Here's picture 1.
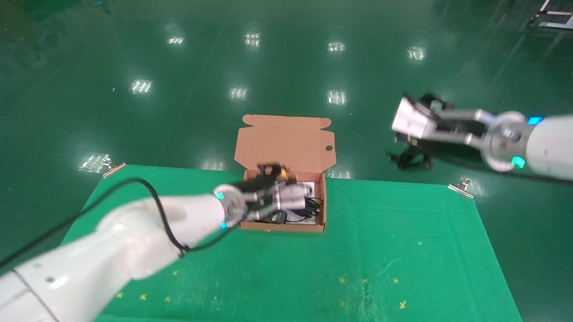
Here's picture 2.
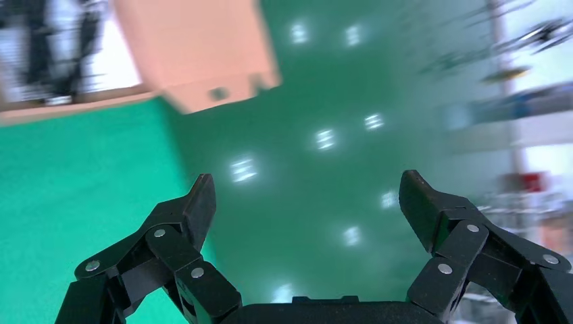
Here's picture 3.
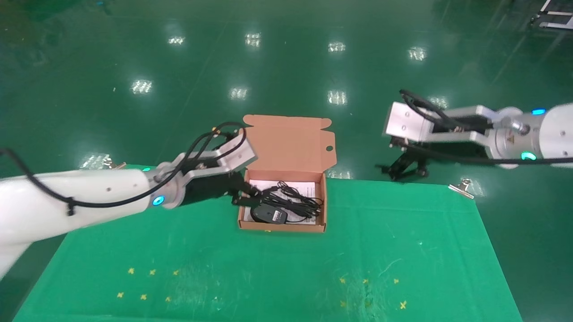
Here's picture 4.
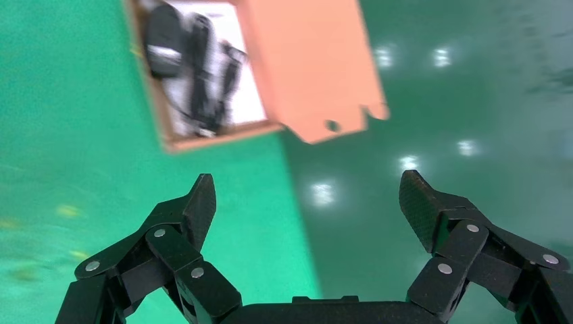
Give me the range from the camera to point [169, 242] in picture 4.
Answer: The scene depth at point [169, 242] in picture 4 is 95 mm.
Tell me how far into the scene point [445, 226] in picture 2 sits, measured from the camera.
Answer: The estimated depth of point [445, 226] in picture 2 from the camera is 108 mm.
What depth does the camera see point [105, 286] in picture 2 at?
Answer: Measured from the camera, point [105, 286] in picture 2 is 80 mm away.
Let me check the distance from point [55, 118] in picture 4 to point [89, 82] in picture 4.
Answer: Measured point to point, point [55, 118] in picture 4 and point [89, 82] in picture 4 are 61 mm apart.
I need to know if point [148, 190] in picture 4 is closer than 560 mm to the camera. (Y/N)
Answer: Y
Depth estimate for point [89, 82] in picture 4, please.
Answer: The distance between the lens and point [89, 82] in picture 4 is 385 mm.
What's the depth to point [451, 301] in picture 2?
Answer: Point [451, 301] in picture 2 has a depth from the camera of 71 mm.
